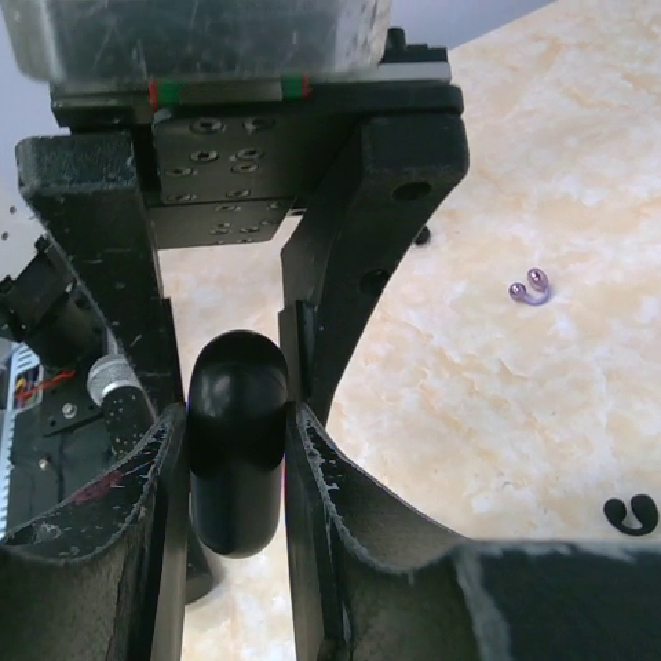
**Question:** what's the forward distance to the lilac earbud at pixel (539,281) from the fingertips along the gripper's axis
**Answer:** 24.8 cm

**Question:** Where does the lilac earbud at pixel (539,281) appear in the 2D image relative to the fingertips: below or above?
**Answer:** above

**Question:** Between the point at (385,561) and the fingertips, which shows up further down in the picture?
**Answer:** the point at (385,561)

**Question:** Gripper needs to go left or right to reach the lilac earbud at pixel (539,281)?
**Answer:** right

